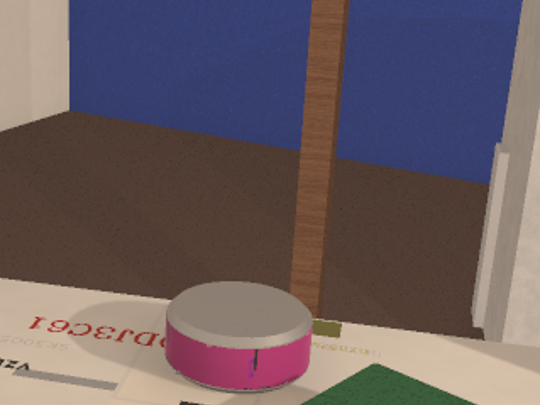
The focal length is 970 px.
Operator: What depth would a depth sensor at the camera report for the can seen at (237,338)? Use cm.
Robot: 53 cm
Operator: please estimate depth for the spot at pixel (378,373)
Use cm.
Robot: 52 cm
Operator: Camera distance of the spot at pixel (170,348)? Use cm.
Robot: 55 cm
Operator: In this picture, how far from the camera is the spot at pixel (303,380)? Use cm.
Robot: 56 cm
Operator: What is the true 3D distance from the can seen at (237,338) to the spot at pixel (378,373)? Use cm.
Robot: 8 cm
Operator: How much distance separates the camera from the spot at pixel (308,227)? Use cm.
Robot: 207 cm
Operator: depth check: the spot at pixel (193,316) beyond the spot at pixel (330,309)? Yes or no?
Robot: no
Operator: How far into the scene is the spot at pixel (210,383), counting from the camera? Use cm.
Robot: 54 cm
